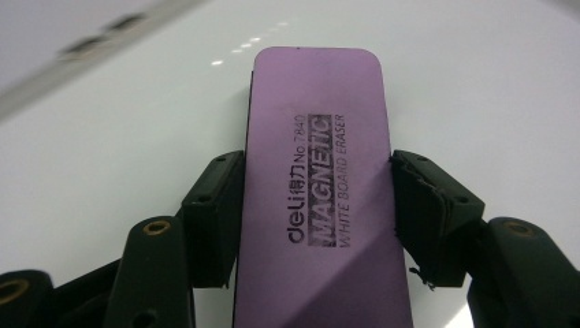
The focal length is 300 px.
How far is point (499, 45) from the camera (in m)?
0.15
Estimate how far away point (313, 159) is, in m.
0.09
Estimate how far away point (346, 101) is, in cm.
9.9
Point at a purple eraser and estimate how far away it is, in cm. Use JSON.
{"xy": [323, 276], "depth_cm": 7.9}
